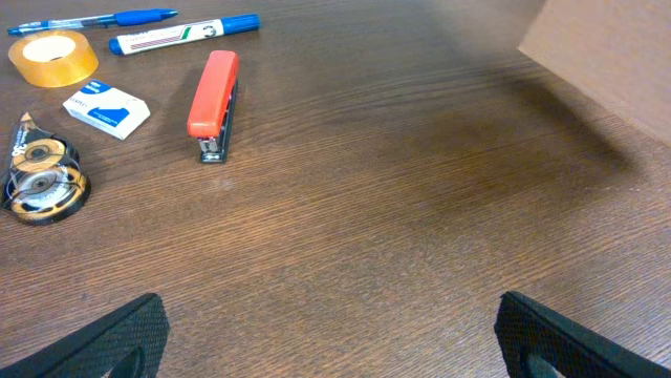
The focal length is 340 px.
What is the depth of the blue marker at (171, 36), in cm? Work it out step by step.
Real size ≈ 13.7 cm
Edge pixels: (110, 47), (259, 21)
Size in the image = √((259 − 110)² + (47 − 21)²) = 151 px
Distance from the camera = focal length × real size / size in the image = 340 × 13.7 / 151 = 30.8 cm
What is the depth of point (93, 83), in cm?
26.2
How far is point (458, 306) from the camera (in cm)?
20.7
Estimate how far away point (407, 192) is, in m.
0.251
